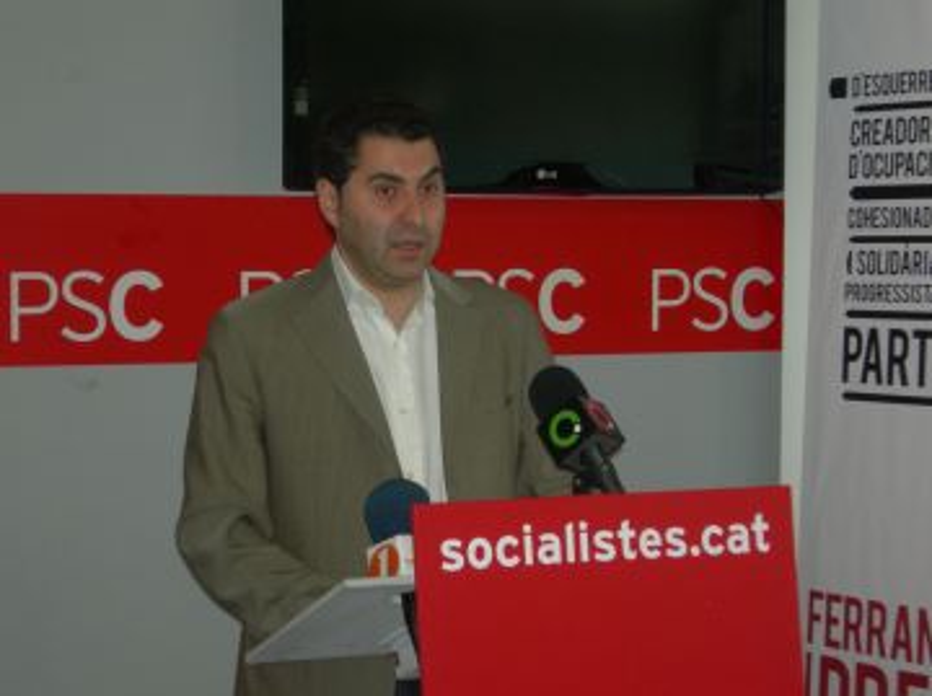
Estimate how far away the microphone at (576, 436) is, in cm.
246.0
